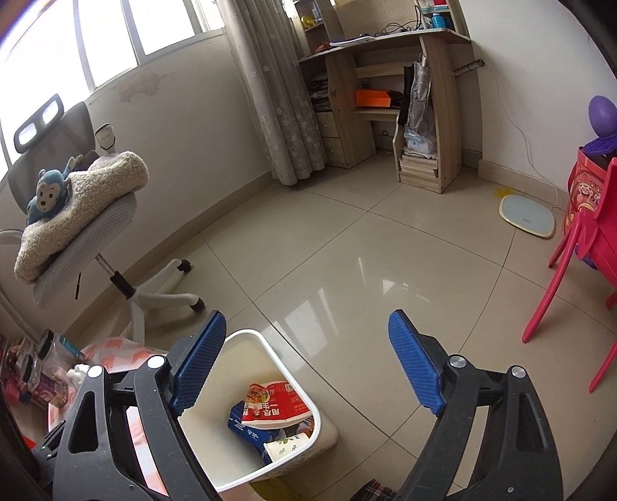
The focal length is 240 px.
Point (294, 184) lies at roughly 1392 mm from the camera.
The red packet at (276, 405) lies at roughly 398 mm from the camera.
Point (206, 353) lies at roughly 85 mm from the camera.
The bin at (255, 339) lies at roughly 366 mm from the camera.
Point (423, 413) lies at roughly 391 mm from the camera.
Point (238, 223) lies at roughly 1238 mm from the camera.
